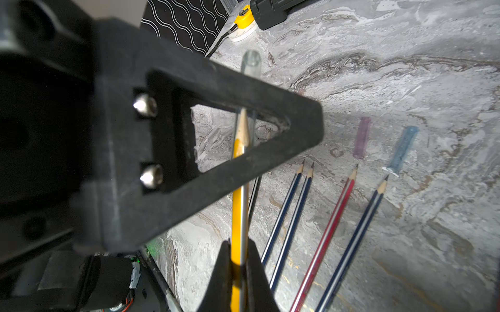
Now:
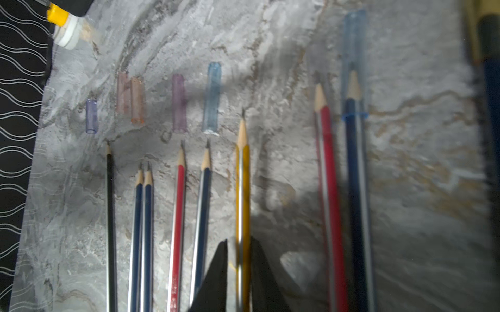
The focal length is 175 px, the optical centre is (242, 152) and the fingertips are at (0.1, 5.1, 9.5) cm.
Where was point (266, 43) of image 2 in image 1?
[475, 136]
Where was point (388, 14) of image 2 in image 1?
out of view
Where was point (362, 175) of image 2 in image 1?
out of view
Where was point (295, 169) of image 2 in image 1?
[479, 234]
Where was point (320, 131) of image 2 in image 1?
out of view
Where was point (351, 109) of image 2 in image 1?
out of view
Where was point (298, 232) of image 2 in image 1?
[467, 276]
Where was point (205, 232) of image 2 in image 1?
[363, 235]
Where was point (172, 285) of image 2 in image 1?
[317, 256]
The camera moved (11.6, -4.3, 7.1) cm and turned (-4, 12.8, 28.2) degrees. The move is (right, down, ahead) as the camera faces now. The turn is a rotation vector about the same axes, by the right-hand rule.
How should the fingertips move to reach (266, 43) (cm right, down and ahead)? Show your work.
Match in image 1: (475, 136)
Lens distortion: small
Corrected for the turn = (475, 136) rotated by (4, -12.8, -28.2) degrees = (367, 48)
Disparity in x = 367 - 266 = 101 px
Pixels from centre = 367 - 242 = 125 px
Depth = (focal length * move right - pixels from centre * move ahead) / disparity = (175 * 11.6 - 125 * 7.1) / 101 = (2030 - 887.5) / 101 = 1142.5 / 101 = 11.3 cm
Right of the camera: about 1.6 cm
Down from the camera: about -6.6 cm
Offset = (right, down, depth) - fingertips = (1.6, -6.6, 11.3) - (0.1, 5.1, 9.5) = (1.5, -11.7, 1.8) cm
Between the fingers? no
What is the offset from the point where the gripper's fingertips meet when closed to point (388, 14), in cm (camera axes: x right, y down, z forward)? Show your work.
Match in image 1: out of view, so can't triangulate
Depth by eye: about 7.9 cm
Right of the camera: about 6.7 cm
Down from the camera: about -5.9 cm
Offset = (right, down, depth) - fingertips = (6.7, -5.9, 7.9) - (0.1, 5.1, 9.5) = (6.6, -11.0, -1.6) cm
Between the fingers? no
